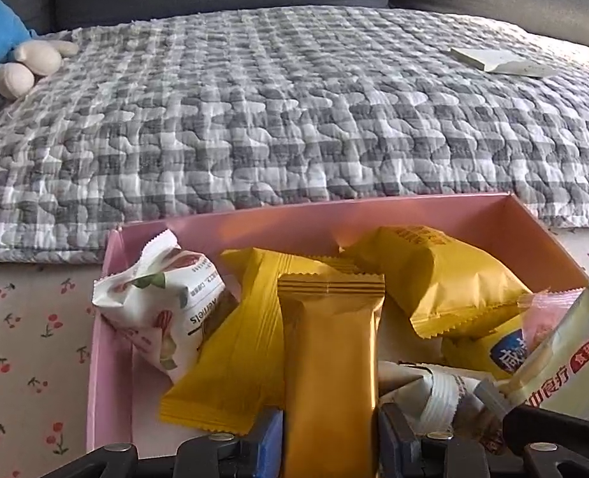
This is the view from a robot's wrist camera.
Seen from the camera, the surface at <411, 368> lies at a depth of 16.5 cm.
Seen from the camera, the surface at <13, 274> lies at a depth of 28.8 cm.
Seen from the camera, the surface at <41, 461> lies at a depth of 18.8 cm.
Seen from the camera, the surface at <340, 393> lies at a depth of 13.3 cm.
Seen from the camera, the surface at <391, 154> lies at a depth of 32.0 cm.
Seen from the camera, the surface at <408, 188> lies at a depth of 31.6 cm.
